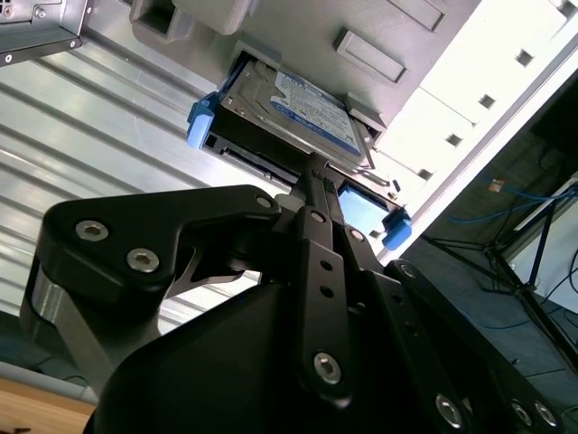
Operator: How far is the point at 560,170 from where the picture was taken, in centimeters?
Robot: approximately 121.5 cm
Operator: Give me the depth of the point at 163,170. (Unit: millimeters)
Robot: approximately 342 mm
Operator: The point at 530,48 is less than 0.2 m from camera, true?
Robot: no
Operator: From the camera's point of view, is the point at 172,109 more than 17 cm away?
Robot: yes
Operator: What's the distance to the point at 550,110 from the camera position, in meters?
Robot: approximately 1.104 m
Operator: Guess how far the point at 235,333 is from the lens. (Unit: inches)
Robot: approximately 2.8 in
